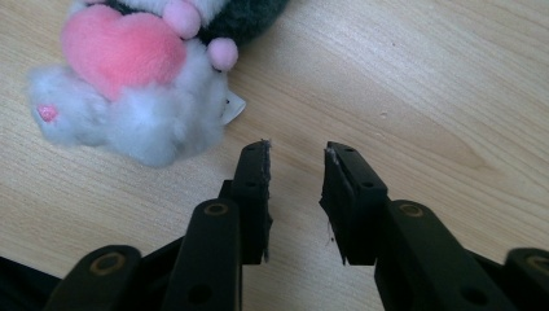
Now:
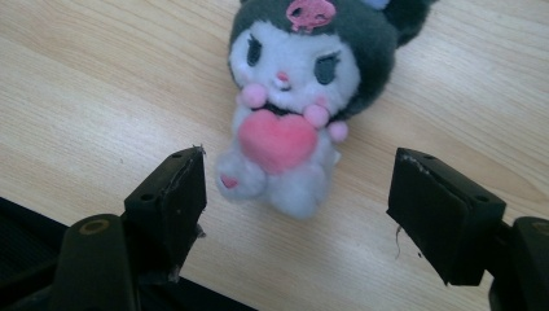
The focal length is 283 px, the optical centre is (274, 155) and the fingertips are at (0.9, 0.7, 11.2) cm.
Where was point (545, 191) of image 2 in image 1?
[484, 156]
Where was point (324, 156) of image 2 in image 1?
[197, 82]
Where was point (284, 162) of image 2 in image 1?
[122, 77]
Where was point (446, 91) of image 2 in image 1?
[375, 30]
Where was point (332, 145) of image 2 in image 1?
[213, 72]
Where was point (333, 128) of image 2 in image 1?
[214, 47]
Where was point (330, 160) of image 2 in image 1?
[214, 94]
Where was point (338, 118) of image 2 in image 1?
[222, 33]
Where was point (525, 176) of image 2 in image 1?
[463, 139]
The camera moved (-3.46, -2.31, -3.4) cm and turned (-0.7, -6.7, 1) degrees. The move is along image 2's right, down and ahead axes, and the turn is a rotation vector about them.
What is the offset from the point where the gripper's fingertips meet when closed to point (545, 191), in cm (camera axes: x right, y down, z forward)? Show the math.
In image 1: (484, 156)
Lens distortion: small
Without the rotation = (484, 156) rotated by (0.7, 6.7, -1) degrees = (540, 148)
Shift in y = 148 - 191 = -43 px
Pixels from centre = 148 - 155 = -7 px
Depth = (focal length × move down - pixels from centre × move ahead) / shift = (283 × (-2.31) - (-7) × (-3.4)) / (-43) = (-653.73 - 23.8) / (-43) = -677.53 / (-43) = 15.8 cm
Right of the camera ≈ 15.3 cm
Down from the camera ≈ 2.0 cm
From the fingertips = (right, down, depth) - fingertips = (15.3, 2.0, 15.8) - (0.9, 0.7, 11.2) = (14.4, 1.3, 4.6) cm
Between the fingers? no
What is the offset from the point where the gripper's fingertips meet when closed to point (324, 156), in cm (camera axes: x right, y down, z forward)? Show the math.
In image 1: (197, 82)
Lens distortion: small
Without the rotation = (197, 82) rotated by (0.7, 6.7, -1) degrees = (230, 81)
Shift in x = 230 - 324 = -94 px
Pixels from centre = 230 - 274 = -44 px
Depth = (focal length × move right - pixels from centre × move ahead) / shift = (283 × (-3.46) - (-44) × (-3.4)) / (-94) = (-979.18 - 149.6) / (-94) = -1128.78 / (-94) = 12.0 cm
Right of the camera = (x - centre x) × depth / focal length = (324 - 274) × 12.0 / 283 = 2.1 cm
Down from the camera = (y - centre y) × depth / focal length = (156 - 155) × 12.0 / 283 = 0.0 cm
From the fingertips = (right, down, depth) - fingertips = (2.1, 0.0, 12.0) - (0.9, 0.7, 11.2) = (1.2, -0.7, 0.8) cm
Between the fingers? maybe
